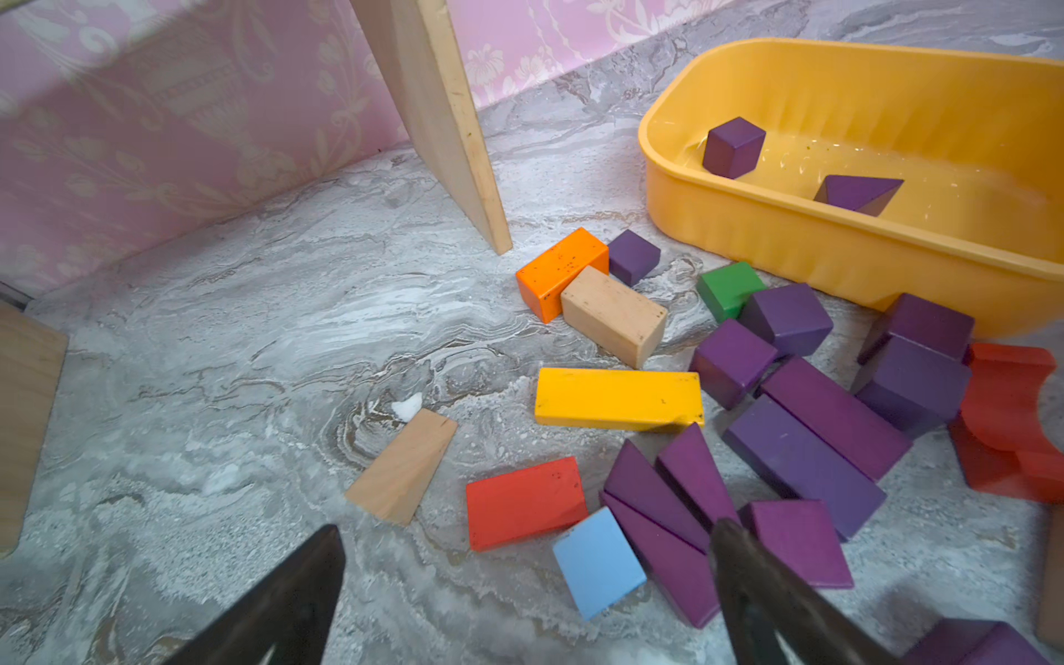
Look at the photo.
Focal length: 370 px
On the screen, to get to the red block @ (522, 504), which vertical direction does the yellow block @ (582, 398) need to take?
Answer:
down
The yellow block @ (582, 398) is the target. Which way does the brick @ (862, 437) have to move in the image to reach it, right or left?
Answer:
left
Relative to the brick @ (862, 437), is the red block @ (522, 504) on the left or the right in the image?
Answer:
left
